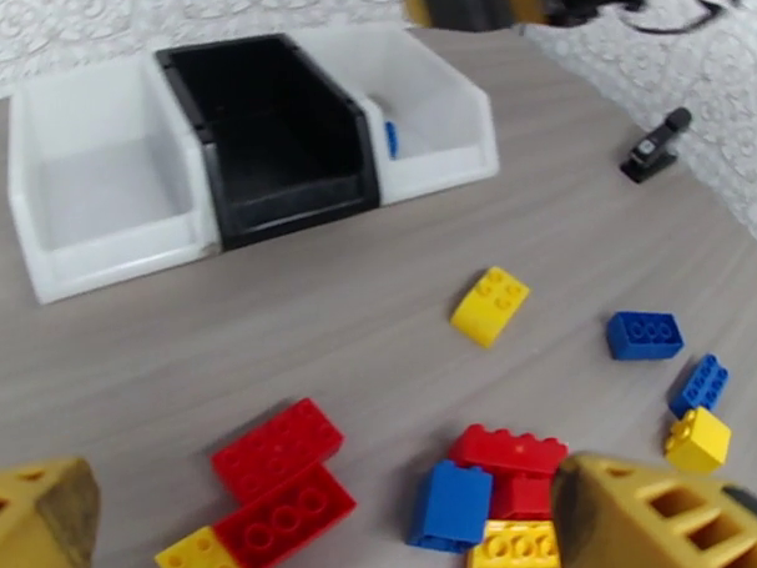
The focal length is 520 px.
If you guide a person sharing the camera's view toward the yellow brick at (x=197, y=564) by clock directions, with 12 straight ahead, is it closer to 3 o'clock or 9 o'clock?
9 o'clock.
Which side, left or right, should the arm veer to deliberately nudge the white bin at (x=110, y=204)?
Left.
